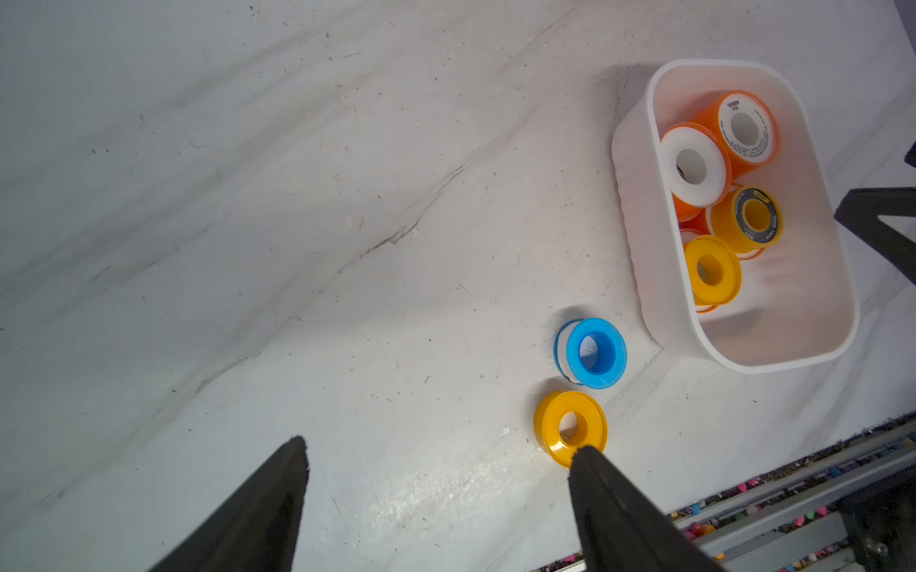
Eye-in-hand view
**Question:** Would turning the camera right swing it away from or toward the shallow white plastic storage box at column 787, row 324?
**Answer:** toward

**Question:** Splitting the image down the middle and listing items per half, on which half's list, left or right, does the shallow white plastic storage box at column 787, row 324 not appear?
**Answer:** left

**Question:** To tow the blue spool at column 596, row 370 further from the centre of the photo, which side of it should the rope be tied to, right or left?
**Answer:** right

